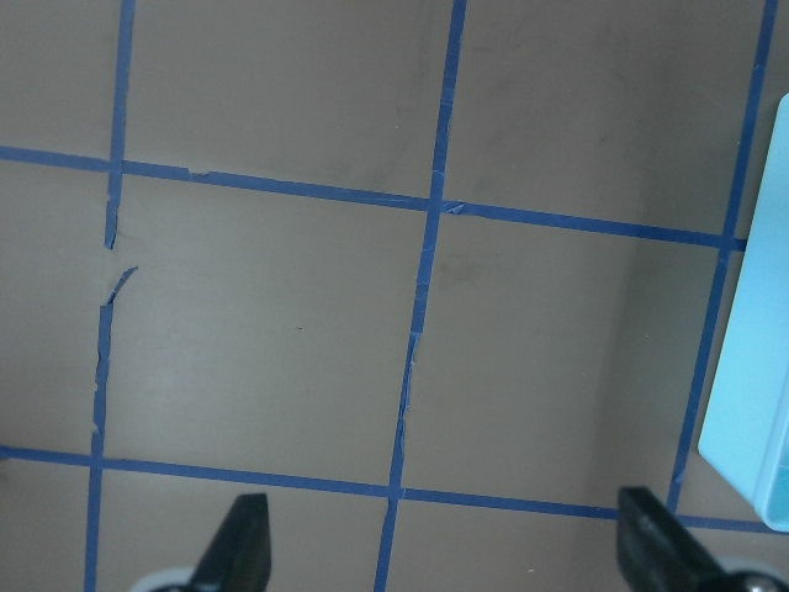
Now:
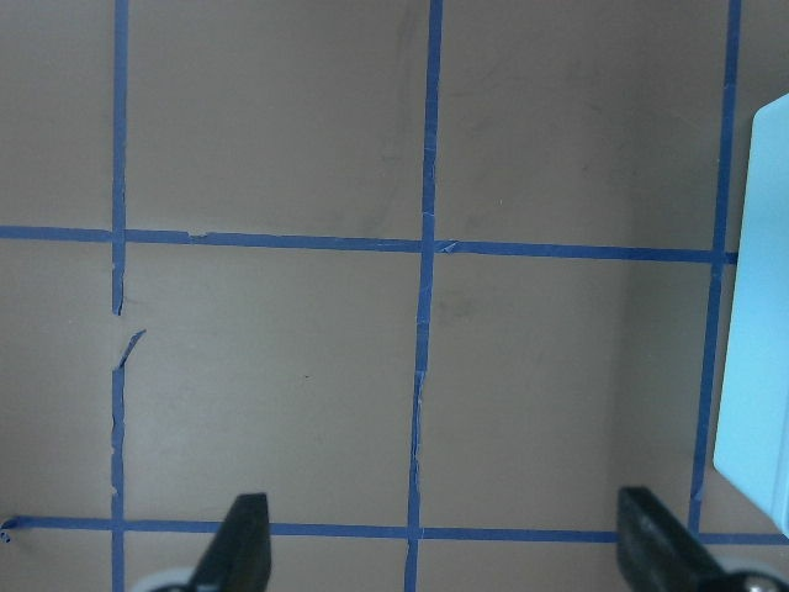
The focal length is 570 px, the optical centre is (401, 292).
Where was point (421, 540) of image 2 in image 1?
[401, 500]
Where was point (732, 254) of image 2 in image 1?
[741, 241]
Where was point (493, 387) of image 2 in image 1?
[488, 355]
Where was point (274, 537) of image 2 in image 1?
[254, 485]
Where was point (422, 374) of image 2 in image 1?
[417, 335]
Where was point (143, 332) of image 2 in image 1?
[135, 269]
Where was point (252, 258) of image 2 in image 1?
[252, 202]
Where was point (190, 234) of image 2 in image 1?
[190, 172]
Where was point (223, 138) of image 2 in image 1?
[232, 73]
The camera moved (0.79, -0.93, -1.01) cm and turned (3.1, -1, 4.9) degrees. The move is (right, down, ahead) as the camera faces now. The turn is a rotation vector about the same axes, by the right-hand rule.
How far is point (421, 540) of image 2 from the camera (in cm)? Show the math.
Match in image 1: (401, 500)
Lens distortion: small
Corrected for the turn = (401, 500) rotated by (-3.1, 1, -4.9) degrees = (431, 535)
Shift in x = 431 - 421 = 10 px
Pixels from centre = 431 - 401 = 30 px
Depth = (focal length · move right - pixels from centre · move ahead) / shift = (570 · 0.79 - 30 · (-1.01)) / 10 = (450.3 - (-30.3)) / 10 = 480.6 / 10 = 48.1 cm
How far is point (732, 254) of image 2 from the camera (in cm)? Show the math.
Match in image 1: (741, 241)
Lens distortion: small
Corrected for the turn = (741, 241) rotated by (-3.1, 1, -4.9) degrees = (749, 242)
Shift in x = 749 - 732 = 17 px
Pixels from centre = 749 - 401 = 348 px
Depth = (focal length · move right - pixels from centre · move ahead) / shift = (570 · 0.79 - 348 · (-1.01)) / 17 = (450.3 - (-351.48)) / 17 = 801.78 / 17 = 47.2 cm
